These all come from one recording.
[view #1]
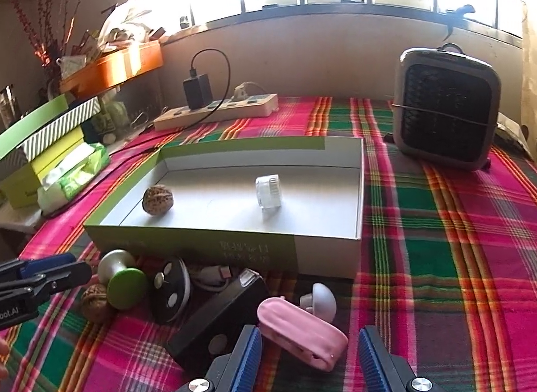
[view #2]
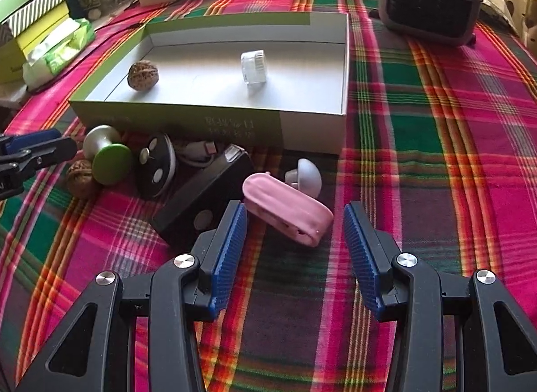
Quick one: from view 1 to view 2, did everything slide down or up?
Up

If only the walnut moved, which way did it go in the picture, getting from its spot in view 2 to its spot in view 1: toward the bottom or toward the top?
Toward the bottom

